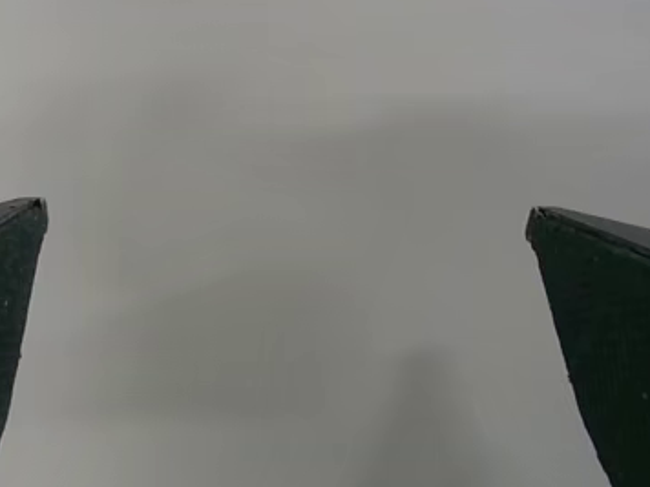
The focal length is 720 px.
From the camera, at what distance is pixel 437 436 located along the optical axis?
95 mm

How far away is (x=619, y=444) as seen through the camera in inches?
3.34

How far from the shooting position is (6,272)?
0.081 metres

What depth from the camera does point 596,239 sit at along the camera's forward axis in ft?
0.290

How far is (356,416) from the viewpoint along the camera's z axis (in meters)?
0.096

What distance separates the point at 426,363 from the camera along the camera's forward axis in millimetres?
102

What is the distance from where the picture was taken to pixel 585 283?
0.089m

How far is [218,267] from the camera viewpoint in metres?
0.110

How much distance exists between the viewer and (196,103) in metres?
0.135
